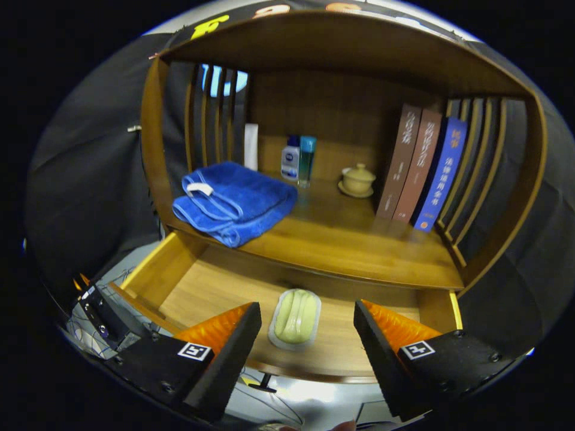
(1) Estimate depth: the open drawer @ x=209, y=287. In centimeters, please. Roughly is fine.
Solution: It's 35 centimeters away.
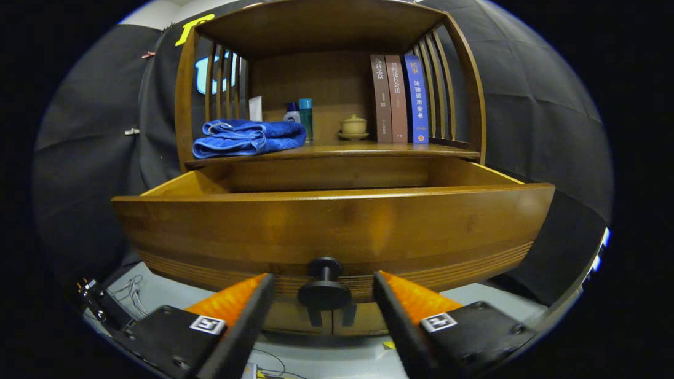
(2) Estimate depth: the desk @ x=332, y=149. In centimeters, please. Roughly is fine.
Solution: It's 33 centimeters away.
